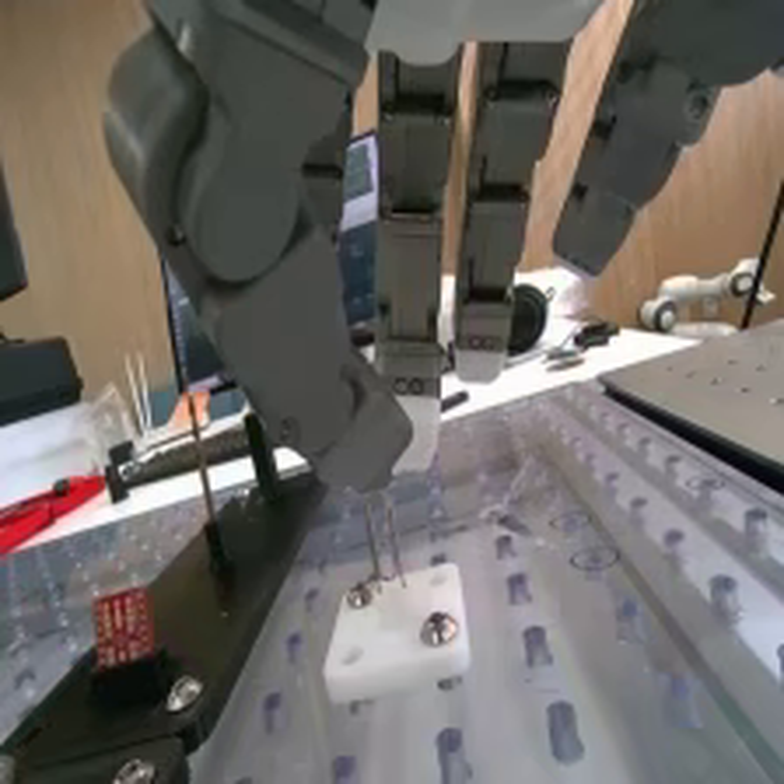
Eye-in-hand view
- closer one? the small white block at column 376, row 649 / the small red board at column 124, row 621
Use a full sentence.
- Out of the small white block at column 376, row 649 and the small red board at column 124, row 621, closest to the camera is the small white block.
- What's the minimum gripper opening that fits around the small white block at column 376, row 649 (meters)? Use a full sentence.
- The physical width of the small white block at column 376, row 649 comes out to 0.038 m.
